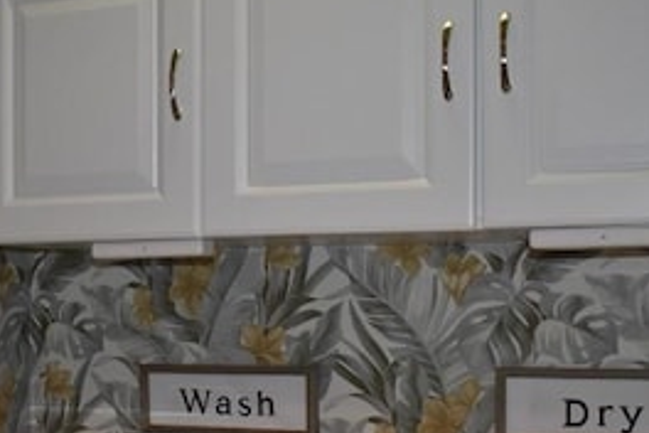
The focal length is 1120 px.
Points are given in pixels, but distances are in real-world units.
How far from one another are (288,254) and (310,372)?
226 mm

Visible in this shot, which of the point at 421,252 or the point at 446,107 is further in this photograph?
the point at 421,252

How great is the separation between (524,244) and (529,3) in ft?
1.50

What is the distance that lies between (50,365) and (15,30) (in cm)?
69

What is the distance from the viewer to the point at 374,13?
1.75m

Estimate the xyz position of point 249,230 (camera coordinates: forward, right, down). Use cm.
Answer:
(180, -12, 2)

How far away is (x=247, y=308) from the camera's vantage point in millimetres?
2140

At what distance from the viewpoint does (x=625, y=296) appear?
193 centimetres

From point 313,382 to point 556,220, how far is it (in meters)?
0.62

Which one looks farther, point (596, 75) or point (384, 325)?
point (384, 325)

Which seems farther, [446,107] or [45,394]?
[45,394]

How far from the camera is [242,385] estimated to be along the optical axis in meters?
2.12

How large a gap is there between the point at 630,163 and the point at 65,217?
2.99 feet

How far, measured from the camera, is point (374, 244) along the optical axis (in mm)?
2059

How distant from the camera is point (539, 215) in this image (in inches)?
65.3

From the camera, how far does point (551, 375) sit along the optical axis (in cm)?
193

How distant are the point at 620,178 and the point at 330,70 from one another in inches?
18.1

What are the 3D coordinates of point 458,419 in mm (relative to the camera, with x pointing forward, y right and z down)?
(1988, 235, 359)

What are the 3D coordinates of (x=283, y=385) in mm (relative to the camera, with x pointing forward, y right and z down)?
(2089, -76, 315)

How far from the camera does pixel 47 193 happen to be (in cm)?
192

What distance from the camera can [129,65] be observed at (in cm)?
188
